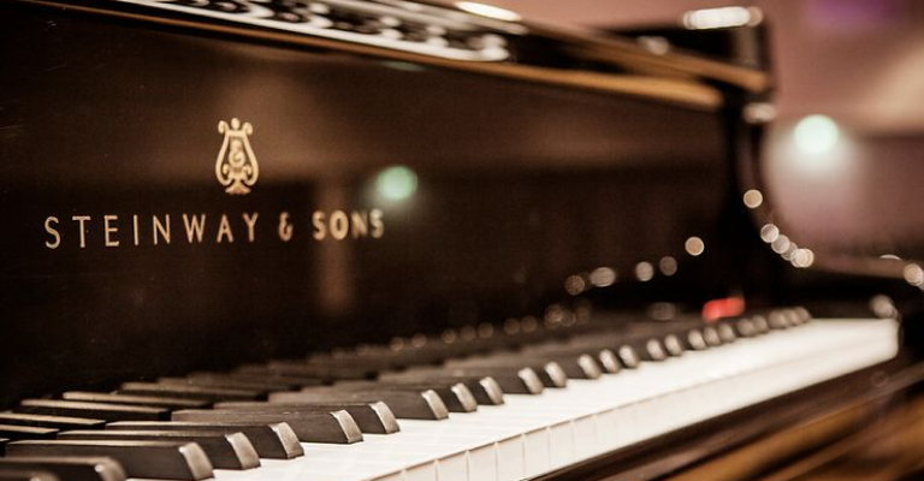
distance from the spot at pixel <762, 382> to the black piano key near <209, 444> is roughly 435 millimetres
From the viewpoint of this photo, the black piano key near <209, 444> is 808 millimetres away.
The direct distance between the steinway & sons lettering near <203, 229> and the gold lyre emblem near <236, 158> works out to 50 millimetres.
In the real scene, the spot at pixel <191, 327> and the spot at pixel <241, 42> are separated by 163 millimetres, point to point.
